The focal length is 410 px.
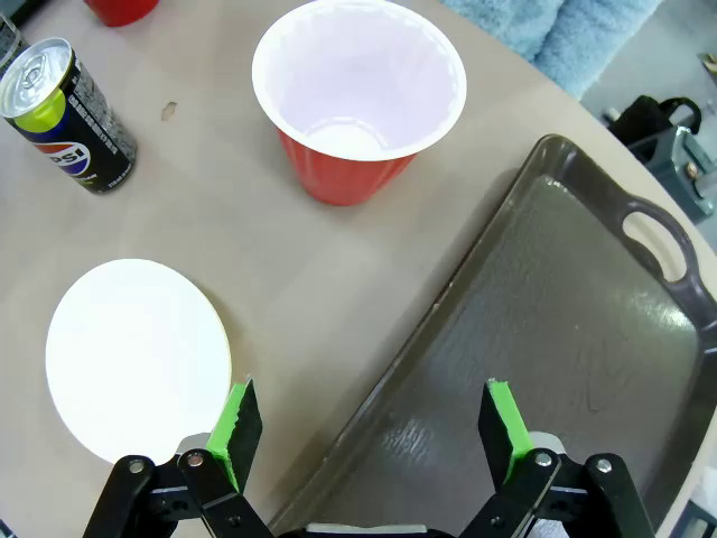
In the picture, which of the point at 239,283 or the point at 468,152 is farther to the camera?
the point at 468,152

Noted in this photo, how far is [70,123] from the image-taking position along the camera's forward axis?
0.16m

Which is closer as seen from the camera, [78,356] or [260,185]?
[78,356]

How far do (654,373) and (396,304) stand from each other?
0.23 metres

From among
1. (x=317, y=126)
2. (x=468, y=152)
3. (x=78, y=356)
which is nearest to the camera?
(x=78, y=356)

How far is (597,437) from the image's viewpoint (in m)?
0.26

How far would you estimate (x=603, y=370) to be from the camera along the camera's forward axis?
264mm

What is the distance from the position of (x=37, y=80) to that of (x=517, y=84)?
335 millimetres

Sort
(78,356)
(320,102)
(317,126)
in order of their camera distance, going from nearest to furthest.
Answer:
(78,356) < (320,102) < (317,126)

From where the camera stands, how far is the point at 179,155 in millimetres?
250

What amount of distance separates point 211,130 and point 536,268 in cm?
24.6

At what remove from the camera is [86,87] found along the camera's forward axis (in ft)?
0.52

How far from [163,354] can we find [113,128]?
139 mm

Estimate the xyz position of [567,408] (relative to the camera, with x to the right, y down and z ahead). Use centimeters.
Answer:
(14.5, 9.3, 25.5)

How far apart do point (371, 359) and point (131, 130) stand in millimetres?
233

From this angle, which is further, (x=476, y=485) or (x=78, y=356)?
(x=476, y=485)

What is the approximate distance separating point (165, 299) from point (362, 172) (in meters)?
0.12

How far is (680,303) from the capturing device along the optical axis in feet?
0.94

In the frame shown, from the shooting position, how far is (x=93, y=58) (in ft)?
0.83

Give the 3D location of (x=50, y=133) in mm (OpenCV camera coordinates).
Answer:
(-159, -73, 154)

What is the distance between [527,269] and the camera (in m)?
0.27

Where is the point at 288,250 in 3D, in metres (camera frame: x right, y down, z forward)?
(-0.047, -0.017, 0.251)

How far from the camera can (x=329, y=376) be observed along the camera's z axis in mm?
242
